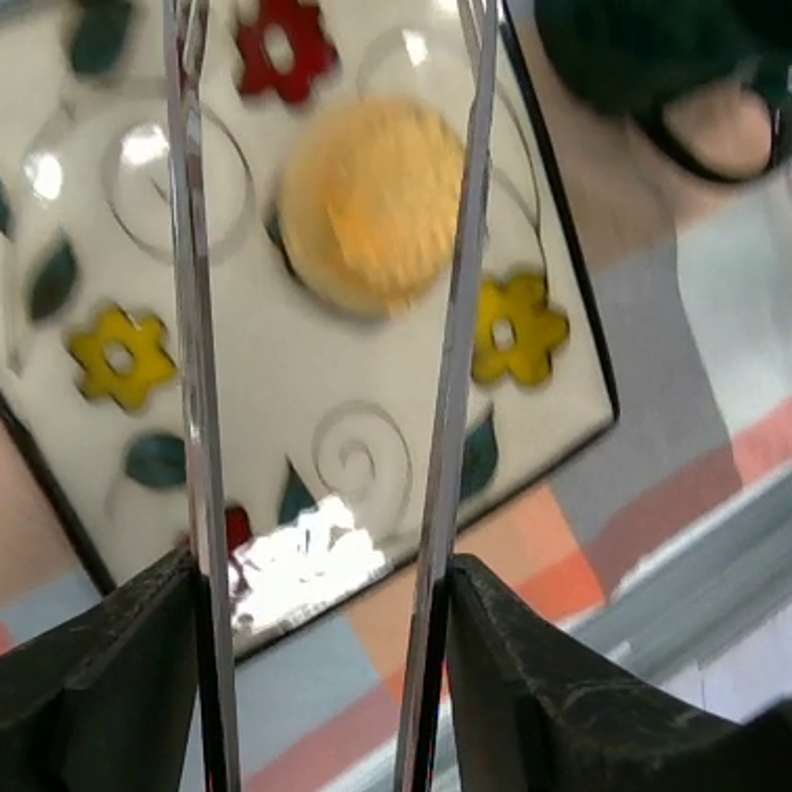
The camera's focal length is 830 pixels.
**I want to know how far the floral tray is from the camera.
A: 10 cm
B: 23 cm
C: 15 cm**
B

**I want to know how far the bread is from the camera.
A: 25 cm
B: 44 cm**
A

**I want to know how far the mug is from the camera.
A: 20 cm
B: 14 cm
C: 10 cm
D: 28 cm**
D

